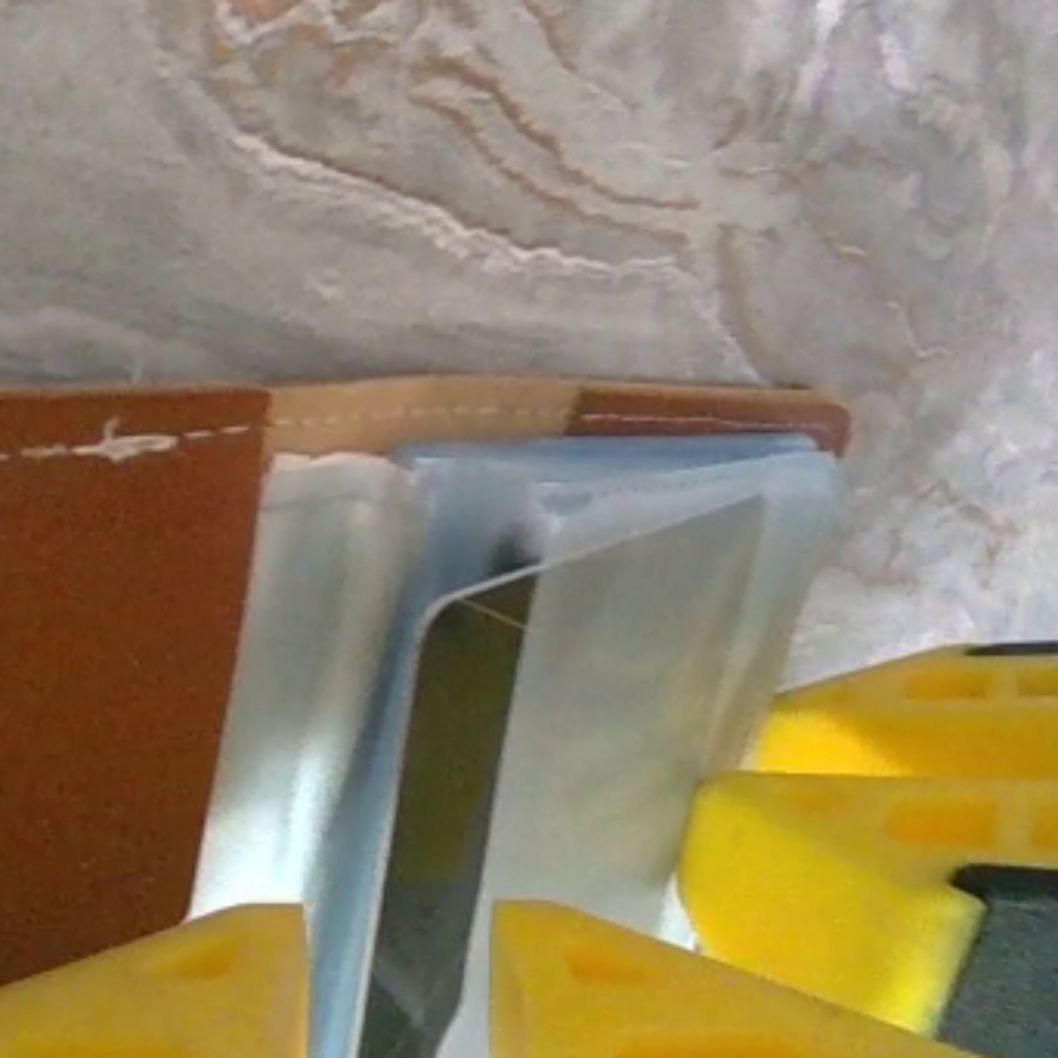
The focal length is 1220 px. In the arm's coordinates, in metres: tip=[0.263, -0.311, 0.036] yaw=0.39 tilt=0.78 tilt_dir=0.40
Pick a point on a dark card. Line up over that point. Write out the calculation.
Dark card: at (443, 759)
Going straight down, the gripper lands at: (372, 949)
Offset right in the image ~ 0.008 m
Offset up in the image ~ 0.015 m
Image right, in the arm's axes = (cos(yaw), sin(yaw)) = (cos(0.39), sin(0.39)) = (0.925, 0.380)
Image up, in the arm's axes = (-sin(yaw), cos(yaw)) = (-0.380, 0.925)
Move = offset right * image right + offset up * image up = 0.008 * (0.925, 0.380) + 0.015 * (-0.380, 0.925) = (0.002, 0.017) m
Target = tip + move = (0.263, -0.311) + (0.002, 0.017) = (0.265, -0.294) m
Distance to move = sqrt(0.002**2 + 0.017**2) = 0.017 m
Lined up before moving (within 0.02 m)? 0.017 < 0.02, so yes
